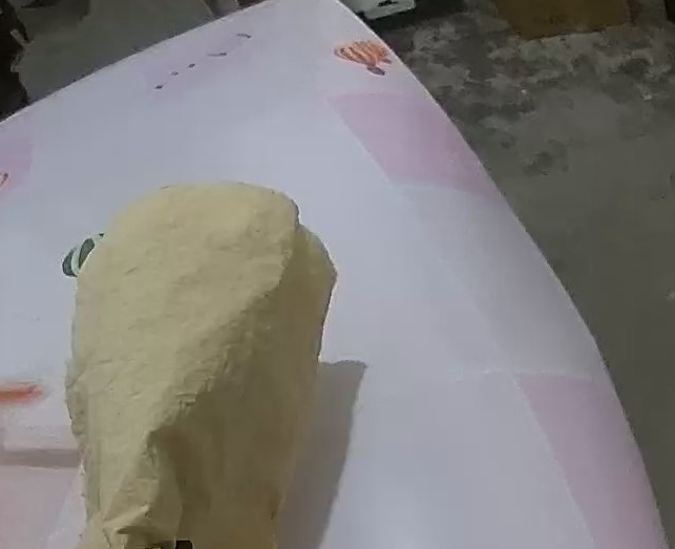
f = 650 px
| the surface at column 446, row 394 to the surface at column 653, row 273 dist | 71.8 centimeters |
| lens-to-surface at column 438, row 125 distance | 31.2 centimeters |
| the surface at column 282, row 171 depth | 30.6 centimeters |
